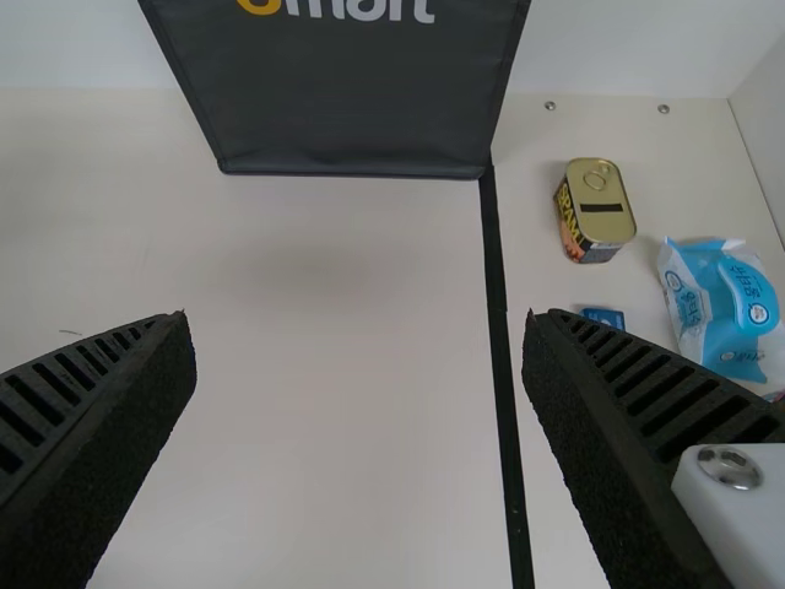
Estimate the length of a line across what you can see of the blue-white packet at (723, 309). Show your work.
Actual size ≈ 13.4 cm
Edges: (706, 241), (741, 379)
Size in the image = √((741 − 706)² + (379 − 241)²) = 142 px
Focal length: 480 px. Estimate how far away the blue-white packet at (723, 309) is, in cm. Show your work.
Distance = focal length × actual size ÷ size in the image = 480 × 13.4 ÷ 142 = 45.3 cm
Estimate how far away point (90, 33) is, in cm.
52.0
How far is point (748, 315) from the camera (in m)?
0.403
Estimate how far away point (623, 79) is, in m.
0.576
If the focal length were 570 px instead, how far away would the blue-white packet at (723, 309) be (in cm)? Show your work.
Distance = focal length × actual size ÷ size in the image = 570 × 13.4 ÷ 142 = 53.8 cm
